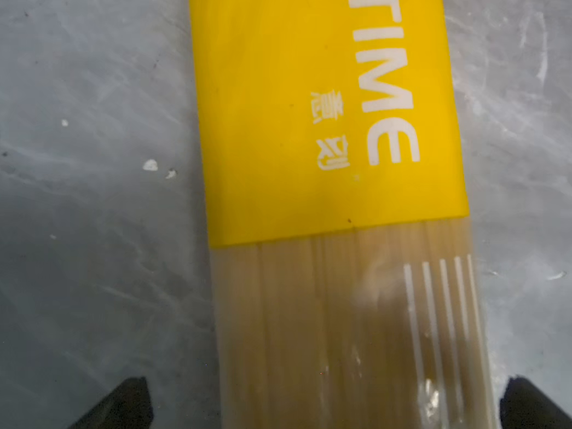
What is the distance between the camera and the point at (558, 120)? Looks like 13.0 cm.
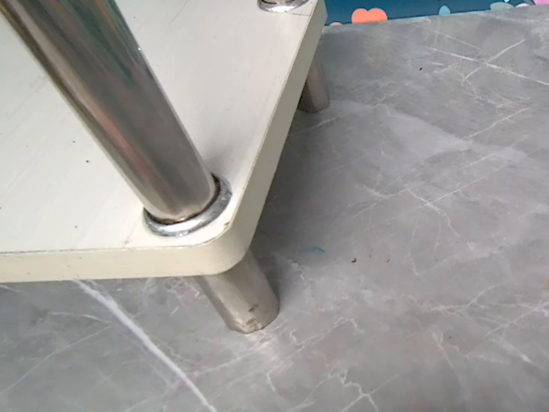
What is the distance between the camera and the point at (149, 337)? Looks like 24.6 cm.
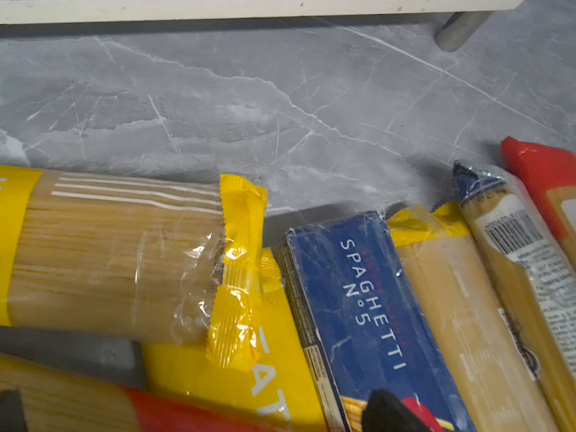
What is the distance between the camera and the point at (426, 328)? Looks like 23.3 cm.
